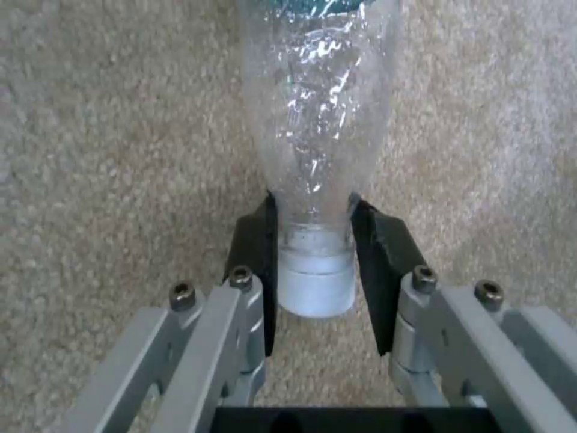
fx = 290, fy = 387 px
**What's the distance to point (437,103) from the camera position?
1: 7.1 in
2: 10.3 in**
1

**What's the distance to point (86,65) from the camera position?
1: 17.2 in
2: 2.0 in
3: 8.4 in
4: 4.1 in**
4

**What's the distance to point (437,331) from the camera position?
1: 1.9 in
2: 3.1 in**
2

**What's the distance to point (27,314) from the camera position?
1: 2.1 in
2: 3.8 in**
2

